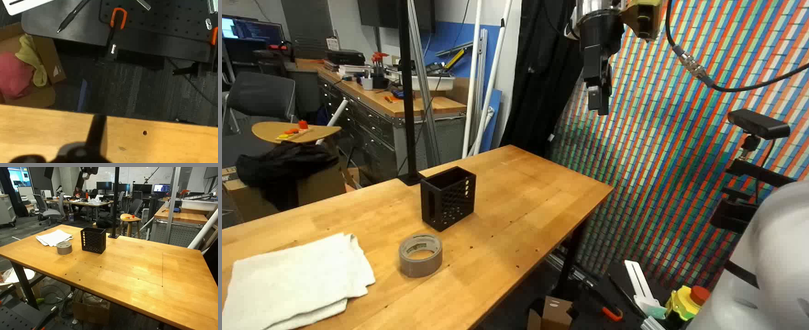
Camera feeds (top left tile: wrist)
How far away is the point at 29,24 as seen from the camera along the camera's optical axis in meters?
0.566

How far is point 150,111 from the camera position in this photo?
1.520m

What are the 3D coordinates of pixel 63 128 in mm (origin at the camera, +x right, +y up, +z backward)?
(-83, -86, -525)

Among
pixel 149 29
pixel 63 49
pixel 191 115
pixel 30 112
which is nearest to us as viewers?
pixel 30 112

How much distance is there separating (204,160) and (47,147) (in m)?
0.316

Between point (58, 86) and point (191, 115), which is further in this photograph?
point (191, 115)

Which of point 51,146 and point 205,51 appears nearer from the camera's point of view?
point 51,146

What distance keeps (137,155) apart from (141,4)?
1.011ft

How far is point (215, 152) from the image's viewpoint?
1.881ft

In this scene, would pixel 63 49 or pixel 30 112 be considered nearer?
pixel 30 112

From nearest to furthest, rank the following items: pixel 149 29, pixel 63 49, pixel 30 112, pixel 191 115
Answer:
pixel 30 112 < pixel 149 29 < pixel 63 49 < pixel 191 115

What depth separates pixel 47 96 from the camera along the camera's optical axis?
1329 mm

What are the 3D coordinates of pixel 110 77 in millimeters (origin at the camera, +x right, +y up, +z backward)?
(8, 21, -1484)

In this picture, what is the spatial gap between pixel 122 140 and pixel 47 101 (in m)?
0.842

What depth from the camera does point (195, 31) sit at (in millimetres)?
606

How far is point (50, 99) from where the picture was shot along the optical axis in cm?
132.7

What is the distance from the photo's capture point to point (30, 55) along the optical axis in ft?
4.534

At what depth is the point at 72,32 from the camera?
580mm

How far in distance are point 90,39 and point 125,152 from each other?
0.238m

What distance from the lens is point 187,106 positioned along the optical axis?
1557mm

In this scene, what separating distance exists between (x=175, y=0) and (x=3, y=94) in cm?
102.6

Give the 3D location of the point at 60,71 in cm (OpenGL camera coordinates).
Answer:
(-20.2, 4.1, -119.7)

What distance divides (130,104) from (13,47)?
2.117ft
